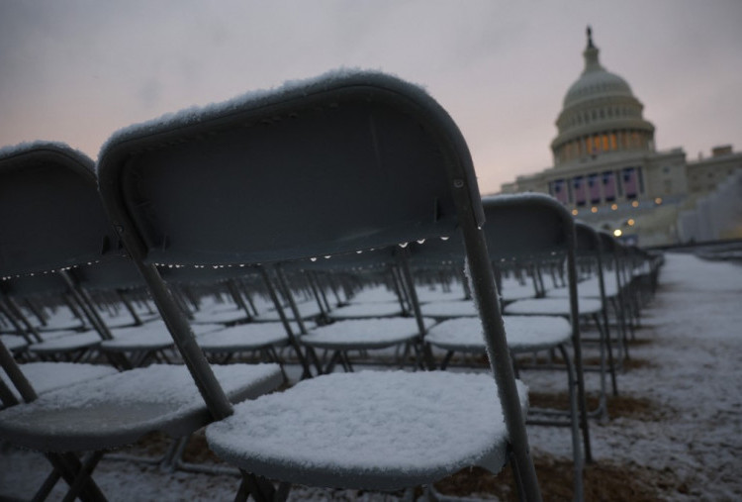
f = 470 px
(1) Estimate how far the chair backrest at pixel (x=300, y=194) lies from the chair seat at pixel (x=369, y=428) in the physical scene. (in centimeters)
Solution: 34.1
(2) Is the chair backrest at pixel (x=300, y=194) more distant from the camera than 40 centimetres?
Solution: Yes
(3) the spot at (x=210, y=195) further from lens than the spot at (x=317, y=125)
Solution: Yes
